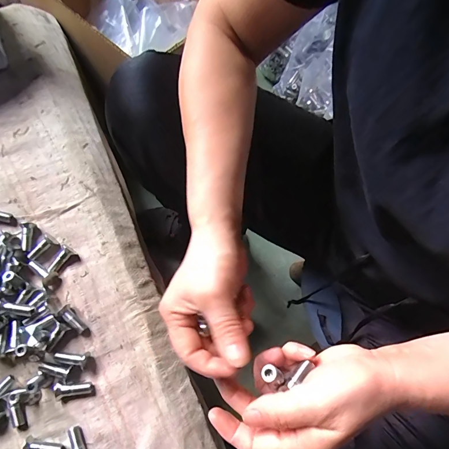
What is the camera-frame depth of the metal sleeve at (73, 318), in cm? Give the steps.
Edge pixels: (61, 308), (86, 332)
True size across the view: about 3.8 cm
Size in pixels = sqrt((86 - 61)^2 + (332 - 308)^2) = 35 px
Focal length: about 330 px
Depth = focal length * true size / size in pixels = 330 * 3.8 / 35 = 35.8 cm
